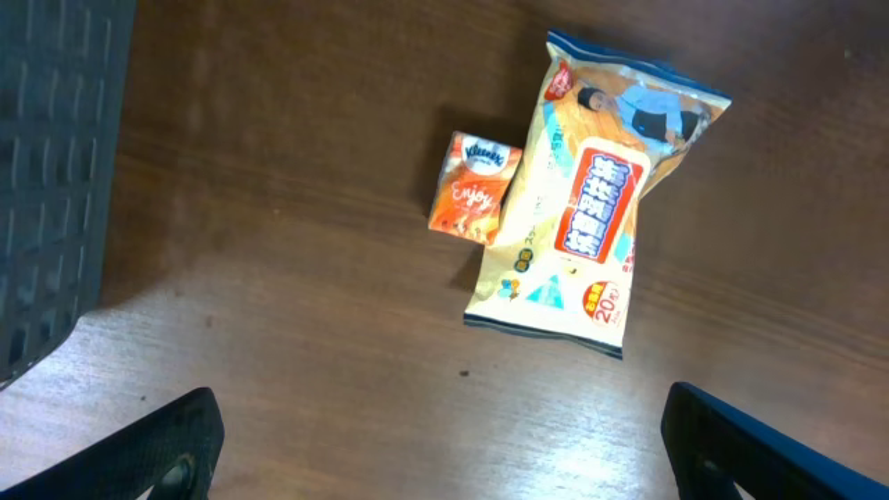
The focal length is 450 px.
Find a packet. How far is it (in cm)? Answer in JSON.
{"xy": [625, 113], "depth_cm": 30.6}
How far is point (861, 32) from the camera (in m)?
0.35
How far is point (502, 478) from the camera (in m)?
0.41
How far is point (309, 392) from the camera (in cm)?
38.3
